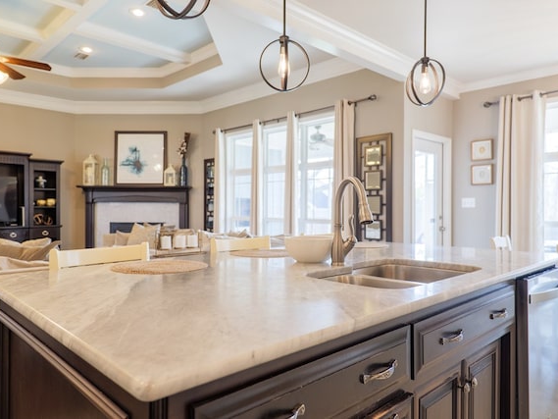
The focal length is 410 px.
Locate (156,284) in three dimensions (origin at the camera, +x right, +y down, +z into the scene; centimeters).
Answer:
(-40, 24, 132)

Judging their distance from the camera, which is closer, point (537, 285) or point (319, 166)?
point (537, 285)

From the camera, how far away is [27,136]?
6434mm

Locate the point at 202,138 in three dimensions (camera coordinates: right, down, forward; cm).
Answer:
(-133, -122, 701)

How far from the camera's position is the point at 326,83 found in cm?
514

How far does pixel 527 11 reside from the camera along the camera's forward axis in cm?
332

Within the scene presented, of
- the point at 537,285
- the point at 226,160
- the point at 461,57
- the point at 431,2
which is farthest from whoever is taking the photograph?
the point at 226,160

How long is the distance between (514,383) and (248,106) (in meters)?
5.18

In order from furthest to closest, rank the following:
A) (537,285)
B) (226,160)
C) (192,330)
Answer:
(226,160), (537,285), (192,330)

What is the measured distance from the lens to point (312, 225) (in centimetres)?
543

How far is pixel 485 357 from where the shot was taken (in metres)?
1.60

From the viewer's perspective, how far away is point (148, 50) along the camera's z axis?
5134 millimetres

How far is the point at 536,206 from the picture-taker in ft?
15.0

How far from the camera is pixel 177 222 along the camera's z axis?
7054mm

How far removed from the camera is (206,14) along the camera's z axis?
3.77 metres

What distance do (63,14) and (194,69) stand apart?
67.8 inches

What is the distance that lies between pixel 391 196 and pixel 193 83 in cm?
332

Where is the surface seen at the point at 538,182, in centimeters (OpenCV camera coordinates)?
(288, -30, 457)

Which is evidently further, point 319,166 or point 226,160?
point 226,160

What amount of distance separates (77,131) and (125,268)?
6270 mm

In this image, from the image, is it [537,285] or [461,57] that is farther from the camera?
[461,57]

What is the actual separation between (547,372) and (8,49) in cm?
667

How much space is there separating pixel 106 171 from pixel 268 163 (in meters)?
2.93
